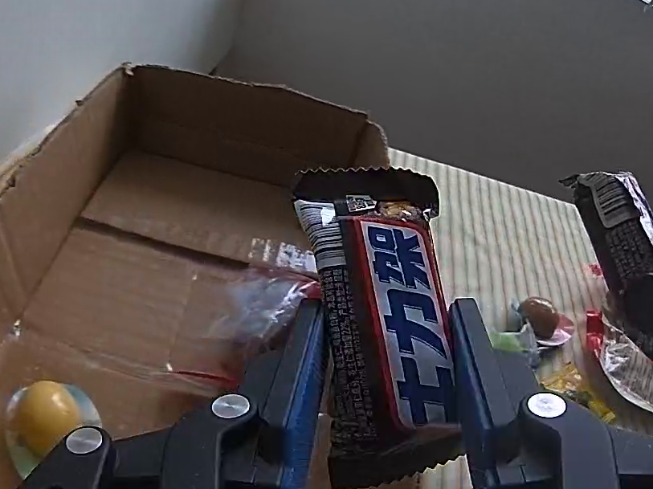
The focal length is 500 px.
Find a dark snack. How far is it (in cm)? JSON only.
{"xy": [395, 425], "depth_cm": 9.6}
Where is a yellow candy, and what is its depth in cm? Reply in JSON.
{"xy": [46, 414], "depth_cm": 13.0}
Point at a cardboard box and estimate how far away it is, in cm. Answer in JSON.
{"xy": [118, 233], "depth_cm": 23.5}
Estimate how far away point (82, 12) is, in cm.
28.2
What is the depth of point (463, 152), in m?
0.873
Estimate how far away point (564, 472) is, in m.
0.060
